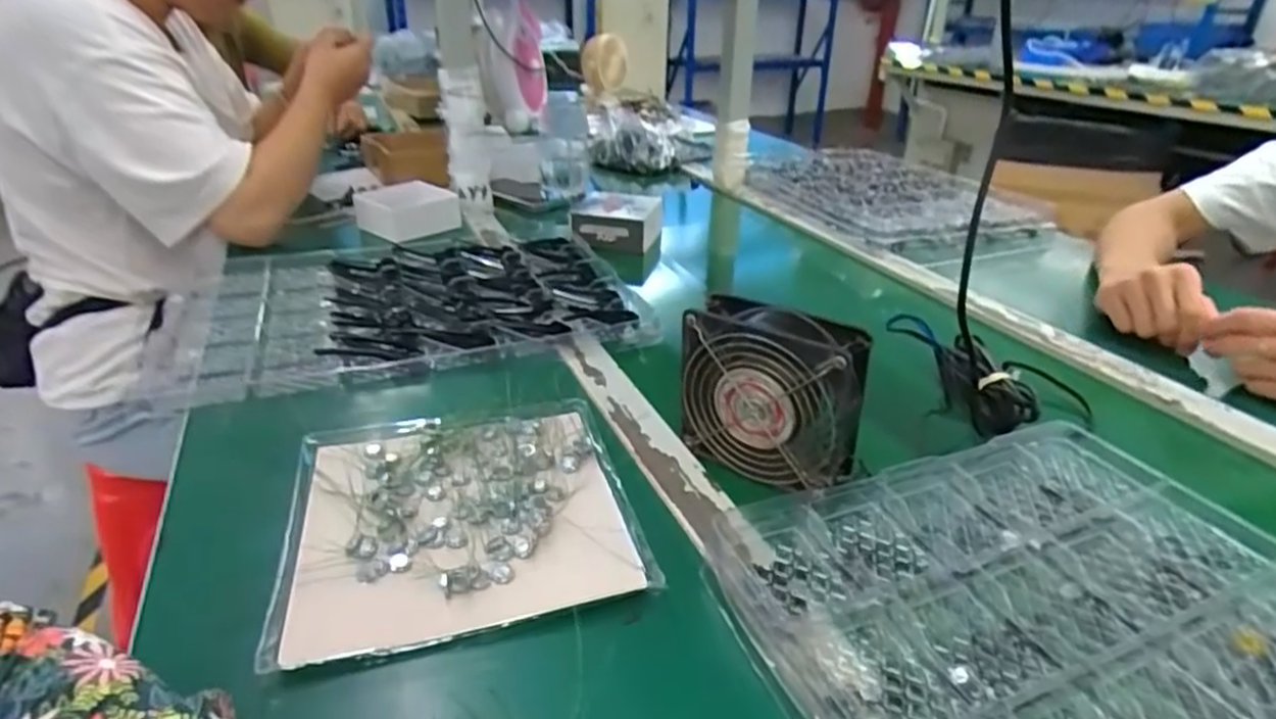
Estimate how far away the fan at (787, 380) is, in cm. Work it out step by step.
Edge pixels: (776, 306), (776, 487)
Actual size ≈ 12.4 cm
Size in the image = 487 - 306 = 181 px
Focal length ≈ 700 px
Depth = focal length · actual size / size in the image = 700 · 12.4 / 181 = 48.0 cm
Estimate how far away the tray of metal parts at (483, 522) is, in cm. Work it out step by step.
Edge pixels: (259, 637), (664, 576)
Actual size ≈ 25.9 cm
Size in the image = √((664 - 259)² + (637 - 576)²) = 410 px
Depth = focal length · actual size / size in the image = 700 · 25.9 / 410 = 44.2 cm
